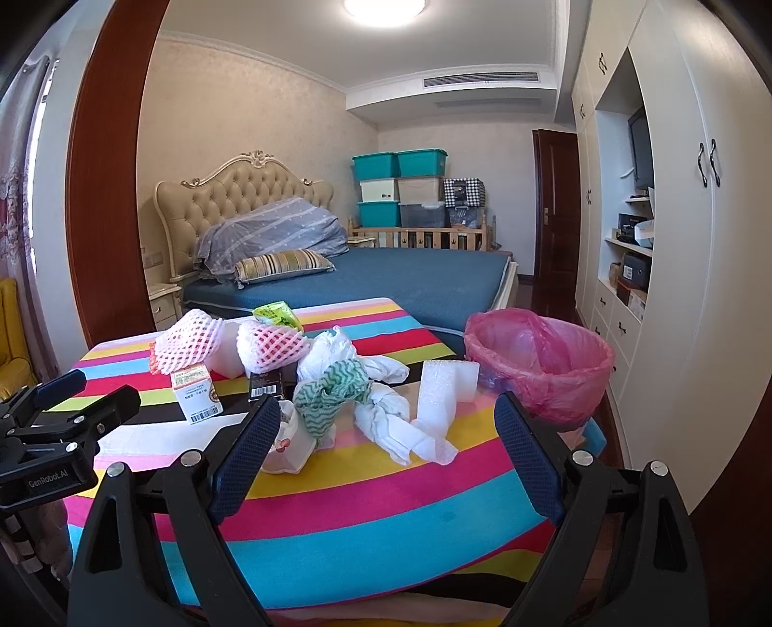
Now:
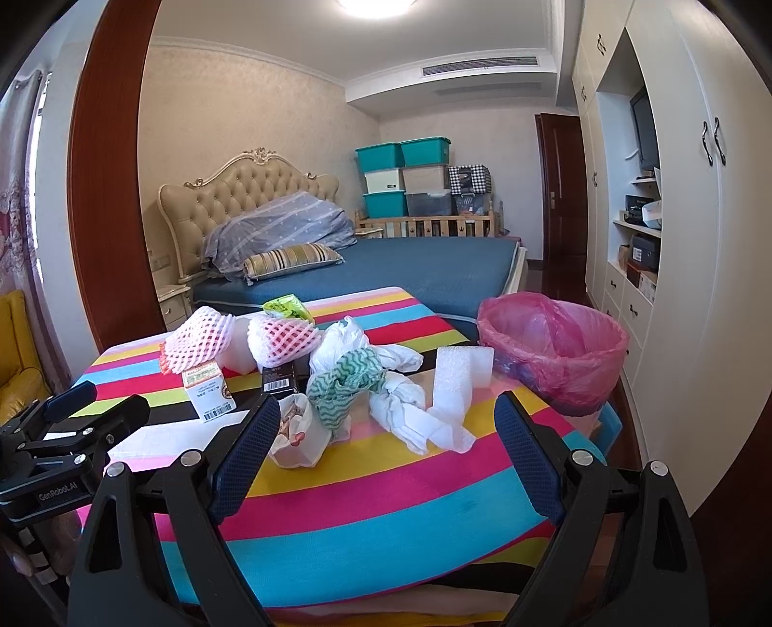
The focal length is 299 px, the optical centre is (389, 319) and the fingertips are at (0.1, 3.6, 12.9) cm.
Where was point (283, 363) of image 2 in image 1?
[271, 369]
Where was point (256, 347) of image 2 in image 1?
[245, 352]
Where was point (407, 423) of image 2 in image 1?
[390, 433]
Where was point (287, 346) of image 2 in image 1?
[275, 353]
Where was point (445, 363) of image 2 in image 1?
[430, 376]
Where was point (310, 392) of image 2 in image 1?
[296, 400]
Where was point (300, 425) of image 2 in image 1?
[286, 432]
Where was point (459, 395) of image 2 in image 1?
[443, 408]
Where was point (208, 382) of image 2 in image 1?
[196, 385]
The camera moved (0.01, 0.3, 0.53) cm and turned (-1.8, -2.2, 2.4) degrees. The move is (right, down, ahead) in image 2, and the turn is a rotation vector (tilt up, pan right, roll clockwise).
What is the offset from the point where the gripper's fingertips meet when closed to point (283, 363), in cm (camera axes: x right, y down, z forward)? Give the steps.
In image 1: (271, 369)
Lens distortion: small
Corrected for the turn = (271, 369) rotated by (1.8, 2.2, -2.4) degrees = (287, 363)
Parallax in x = 287 - 283 = 4 px, too small to triangulate
Depth by eye ~ 32.1 cm
Right of the camera ~ -12.0 cm
Down from the camera ~ 5.0 cm
From the fingertips = (right, down, depth) - fingertips = (-12.0, 5.0, 32.1) - (0.1, 3.6, 12.9) = (-12.1, 1.4, 19.2) cm
If I closed now, would that point be between the fingertips? no
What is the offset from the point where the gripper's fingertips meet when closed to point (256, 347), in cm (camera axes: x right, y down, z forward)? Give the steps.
In image 1: (245, 352)
Lens distortion: small
Corrected for the turn = (245, 352) rotated by (1.8, 2.2, -2.4) degrees = (261, 348)
Parallax in x = 261 - 256 = 5 px, too small to triangulate
Depth by eye ~ 32.2 cm
Right of the camera ~ -15.5 cm
Down from the camera ~ 3.3 cm
From the fingertips = (right, down, depth) - fingertips = (-15.5, 3.3, 32.2) - (0.1, 3.6, 12.9) = (-15.6, -0.3, 19.3) cm
If I closed now, would that point be between the fingertips? no
